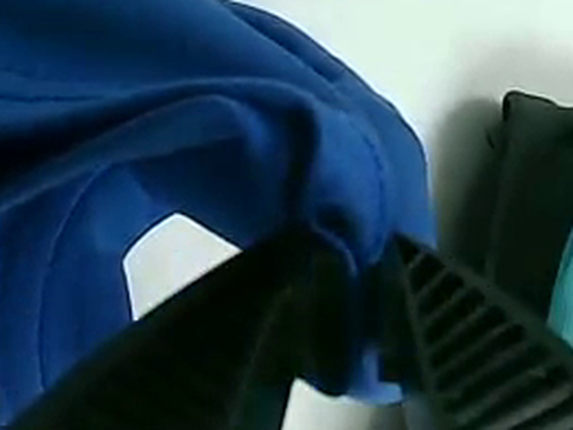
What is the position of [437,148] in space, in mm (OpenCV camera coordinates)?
(43, -19, 277)

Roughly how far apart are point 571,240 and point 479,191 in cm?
4.4

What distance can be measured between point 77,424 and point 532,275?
0.553ft

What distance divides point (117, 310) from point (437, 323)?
0.124 metres

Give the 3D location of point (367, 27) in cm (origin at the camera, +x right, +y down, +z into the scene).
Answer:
(2.2, -5.2, 27.3)

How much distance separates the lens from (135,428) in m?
0.098

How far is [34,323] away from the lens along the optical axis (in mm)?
212

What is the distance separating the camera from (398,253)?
13.4 cm

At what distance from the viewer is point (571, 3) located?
0.299m

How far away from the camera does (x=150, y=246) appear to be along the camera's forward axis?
0.806ft

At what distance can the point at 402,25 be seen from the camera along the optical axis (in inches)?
10.92

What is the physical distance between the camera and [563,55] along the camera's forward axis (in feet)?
0.972

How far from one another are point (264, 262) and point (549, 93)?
0.615ft

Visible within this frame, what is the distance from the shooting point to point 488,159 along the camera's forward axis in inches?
11.11

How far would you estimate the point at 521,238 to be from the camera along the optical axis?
9.85 inches

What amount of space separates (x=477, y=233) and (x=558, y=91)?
55 millimetres

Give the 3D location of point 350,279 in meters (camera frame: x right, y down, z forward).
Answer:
(0.009, 0.009, 0.137)
